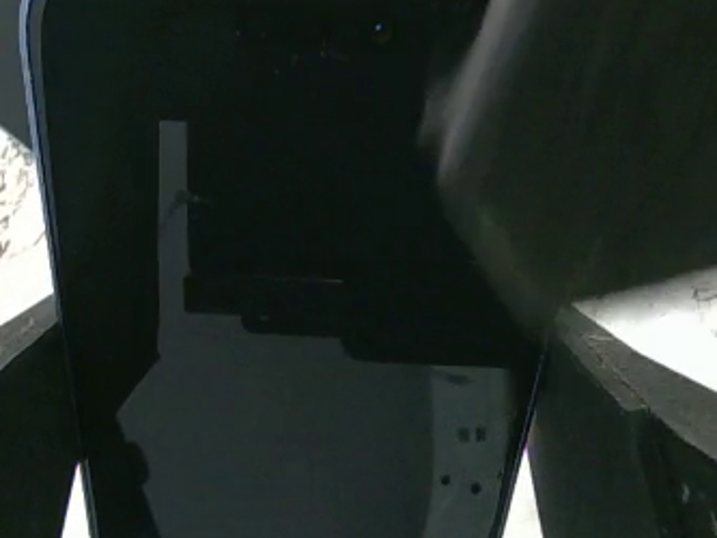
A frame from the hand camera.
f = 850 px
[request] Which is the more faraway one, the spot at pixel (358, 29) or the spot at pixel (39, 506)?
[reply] the spot at pixel (39, 506)
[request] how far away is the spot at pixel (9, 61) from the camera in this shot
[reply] approximately 0.400 m
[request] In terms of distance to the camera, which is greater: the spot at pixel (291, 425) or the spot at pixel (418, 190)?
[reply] the spot at pixel (291, 425)
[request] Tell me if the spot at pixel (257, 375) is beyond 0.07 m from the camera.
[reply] yes
